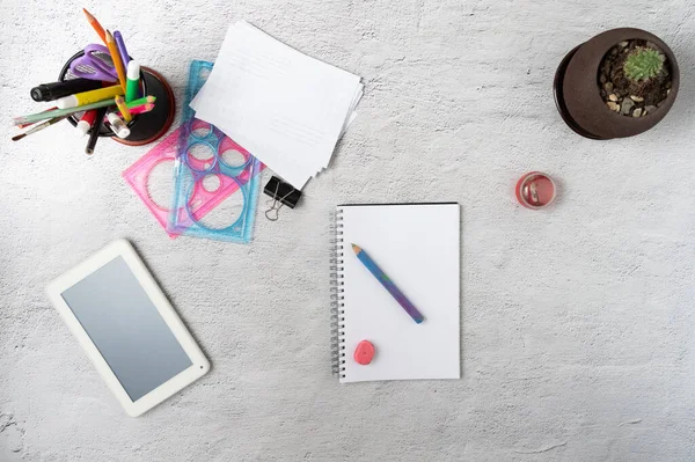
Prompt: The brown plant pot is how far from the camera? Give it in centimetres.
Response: 69.8 centimeters

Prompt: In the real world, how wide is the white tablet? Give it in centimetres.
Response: 11.2 centimeters

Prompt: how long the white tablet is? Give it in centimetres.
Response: 18.6 centimeters

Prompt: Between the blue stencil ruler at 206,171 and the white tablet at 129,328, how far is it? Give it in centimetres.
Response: 20.5 centimeters

